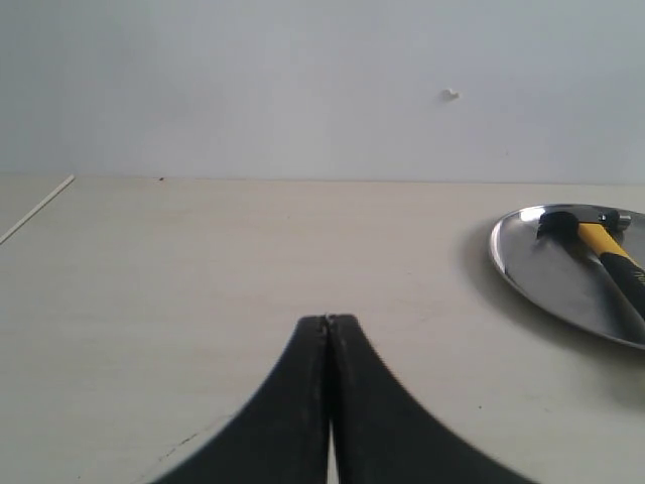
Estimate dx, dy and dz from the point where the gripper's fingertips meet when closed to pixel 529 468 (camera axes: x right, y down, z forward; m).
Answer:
(0.128, 0.122, 0.191)

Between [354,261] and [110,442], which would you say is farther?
[354,261]

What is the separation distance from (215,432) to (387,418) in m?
0.295

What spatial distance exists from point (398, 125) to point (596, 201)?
271 millimetres

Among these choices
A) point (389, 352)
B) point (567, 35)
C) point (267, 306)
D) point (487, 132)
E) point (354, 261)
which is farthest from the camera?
point (487, 132)

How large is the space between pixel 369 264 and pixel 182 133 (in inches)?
12.81

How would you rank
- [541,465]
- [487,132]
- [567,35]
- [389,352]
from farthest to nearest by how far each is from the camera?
1. [487,132]
2. [567,35]
3. [389,352]
4. [541,465]

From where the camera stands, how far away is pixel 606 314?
0.443m

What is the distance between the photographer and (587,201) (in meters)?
0.643

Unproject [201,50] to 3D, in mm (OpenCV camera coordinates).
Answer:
(-146, -206, 609)

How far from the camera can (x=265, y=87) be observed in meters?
0.631

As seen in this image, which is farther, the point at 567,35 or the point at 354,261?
the point at 567,35

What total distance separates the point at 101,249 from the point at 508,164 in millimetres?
526

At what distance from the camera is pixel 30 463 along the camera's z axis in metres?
0.314

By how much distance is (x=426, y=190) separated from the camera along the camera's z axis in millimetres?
672

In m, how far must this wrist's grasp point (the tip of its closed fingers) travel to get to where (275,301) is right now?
0.342

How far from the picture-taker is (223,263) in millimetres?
513

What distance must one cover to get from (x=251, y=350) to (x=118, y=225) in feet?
0.909

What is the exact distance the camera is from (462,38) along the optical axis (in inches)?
23.52

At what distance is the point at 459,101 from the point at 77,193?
513mm

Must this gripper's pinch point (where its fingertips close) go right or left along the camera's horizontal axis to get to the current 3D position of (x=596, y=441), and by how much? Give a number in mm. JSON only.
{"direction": "right", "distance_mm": 179}

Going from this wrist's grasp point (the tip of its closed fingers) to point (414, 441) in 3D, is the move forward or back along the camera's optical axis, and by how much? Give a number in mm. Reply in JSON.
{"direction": "back", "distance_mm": 52}

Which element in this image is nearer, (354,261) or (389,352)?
(389,352)

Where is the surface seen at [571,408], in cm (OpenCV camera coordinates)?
(17.6, 13.3, 35.1)

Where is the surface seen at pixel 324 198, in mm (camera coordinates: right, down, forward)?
(4, -28, 649)

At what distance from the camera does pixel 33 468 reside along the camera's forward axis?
311 mm

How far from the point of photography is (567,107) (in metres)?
0.640
